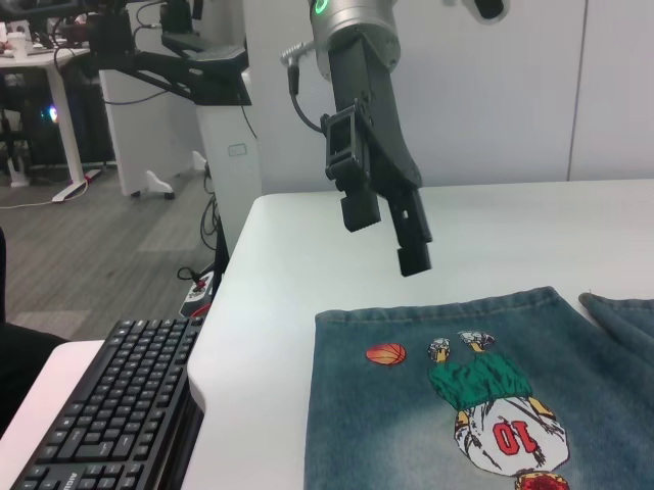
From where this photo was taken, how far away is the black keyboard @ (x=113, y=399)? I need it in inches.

~27.0 inches

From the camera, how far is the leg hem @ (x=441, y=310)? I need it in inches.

~19.0 inches

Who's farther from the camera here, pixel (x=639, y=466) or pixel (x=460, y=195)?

pixel (x=460, y=195)

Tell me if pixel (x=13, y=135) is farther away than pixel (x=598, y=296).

yes

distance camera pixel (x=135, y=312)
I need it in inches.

~85.3 inches

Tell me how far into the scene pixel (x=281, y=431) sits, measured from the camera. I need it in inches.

~14.8 inches

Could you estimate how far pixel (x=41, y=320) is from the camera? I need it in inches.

~85.2 inches

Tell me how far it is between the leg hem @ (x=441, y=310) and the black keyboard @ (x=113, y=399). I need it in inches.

~15.8 inches

